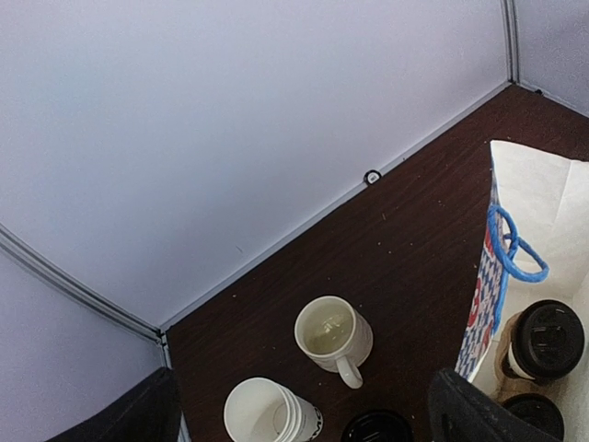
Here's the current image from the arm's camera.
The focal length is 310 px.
> Identify the one nearer the gripper fingertips: the takeout coffee at x=545, y=339 or the cream handled mug at x=333, y=337.
Nearer: the takeout coffee
